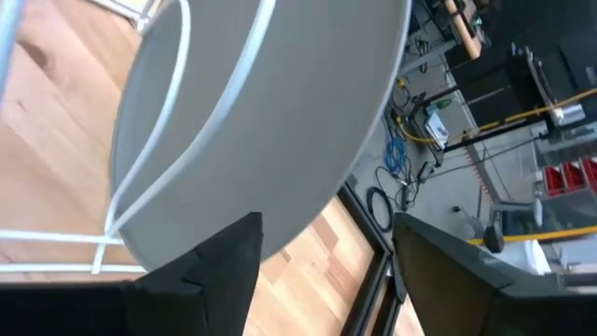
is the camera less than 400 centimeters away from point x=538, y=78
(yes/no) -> yes
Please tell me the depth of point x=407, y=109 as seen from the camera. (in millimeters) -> I'd estimate 2678 millimeters.
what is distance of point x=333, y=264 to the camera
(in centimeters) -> 42.0 centimeters.
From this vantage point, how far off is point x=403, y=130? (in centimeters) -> Roughly 260.2 centimeters from the viewpoint.
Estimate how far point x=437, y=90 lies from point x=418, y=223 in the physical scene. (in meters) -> I get 2.914 meters.
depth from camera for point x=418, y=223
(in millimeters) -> The camera is 92 millimeters from point x=418, y=223.
